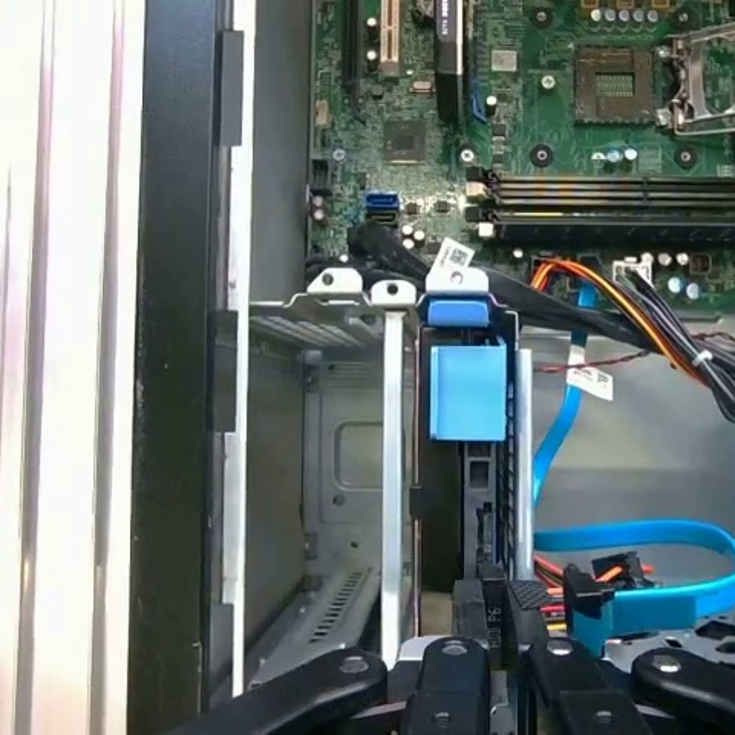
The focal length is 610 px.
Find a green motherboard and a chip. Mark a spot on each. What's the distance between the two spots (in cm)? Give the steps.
Green motherboard: pixel (564, 84), depth: about 31.6 cm
Chip: pixel (405, 137), depth: about 31.4 cm
Difference across the image: about 8.8 cm
Depth difference = 31.6 - 31.4 = 0.2 cm
Total distance = sqrt(difference across the image^2 + depth difference^2) = sqrt(8.8^2 + 0.2^2) = 8.8 cm
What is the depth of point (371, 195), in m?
0.305
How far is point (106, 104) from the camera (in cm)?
33.6
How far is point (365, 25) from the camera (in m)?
0.312
